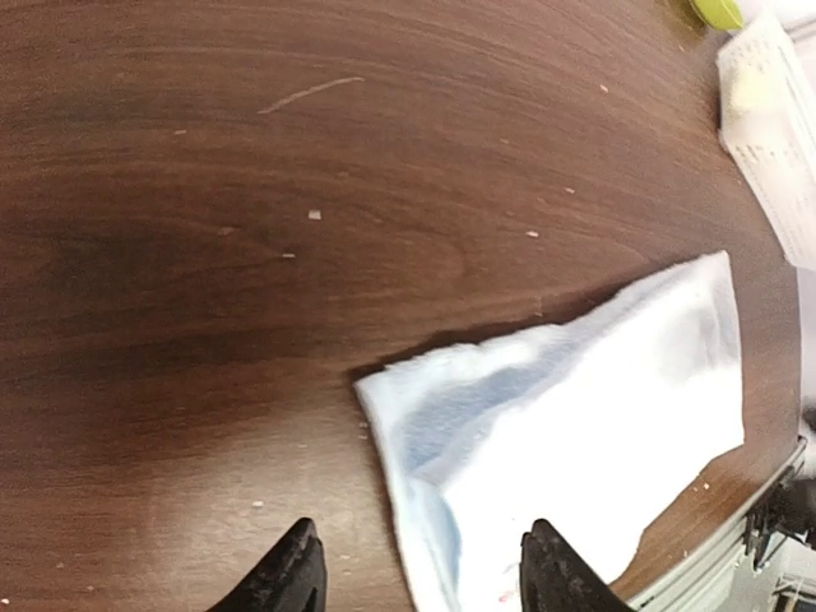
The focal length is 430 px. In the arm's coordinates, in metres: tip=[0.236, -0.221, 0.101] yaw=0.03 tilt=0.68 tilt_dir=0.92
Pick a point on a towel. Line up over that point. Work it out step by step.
Towel: pixel (579, 423)
Spot straight below the gripper: (324, 457)
Offset right in the picture ≈ 0.131 m
Offset up in the picture ≈ 0.008 m
Picture right, in the arm's axes = (cos(yaw), sin(yaw)) = (cos(0.03), sin(0.03)) = (1.000, 0.030)
Picture up, in the arm's axes = (-sin(yaw), cos(yaw)) = (-0.030, 1.000)
Move = offset right × picture right + offset up × picture up = 0.131 × (1.000, 0.030) + 0.008 × (-0.030, 1.000) = (0.131, 0.012) m
Target = tip + move = (0.236, -0.221) + (0.131, 0.012) = (0.367, -0.209) m
Length of the move = √(0.131² + 0.012²) = 0.132 m
Already lined up (within 0.02 m)? 0.132 ≥ 0.02, so no
